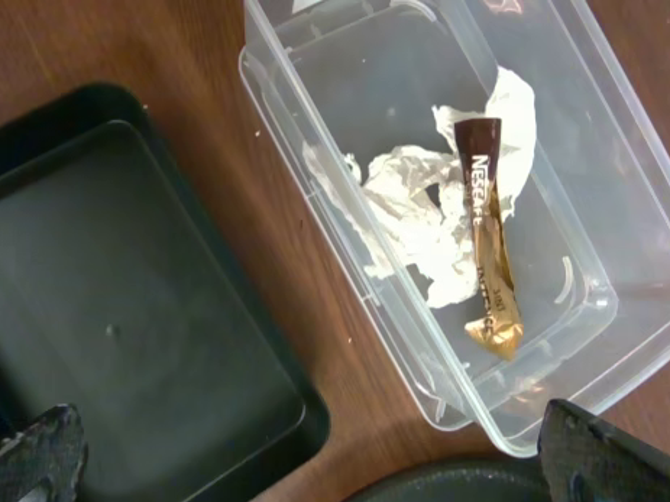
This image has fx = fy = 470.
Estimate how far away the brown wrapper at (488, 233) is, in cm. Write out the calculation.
Real span ≈ 17.1 cm
Edges: (483, 118), (495, 354)
Span in the image = √((495 - 483)² + (354 - 118)²) = 236 px
Distance = focal length · real span / span in the image = 470 · 17.1 / 236 = 34.1 cm
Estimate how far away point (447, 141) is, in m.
0.358
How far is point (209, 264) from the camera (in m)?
0.329
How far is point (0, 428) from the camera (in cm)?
29.6
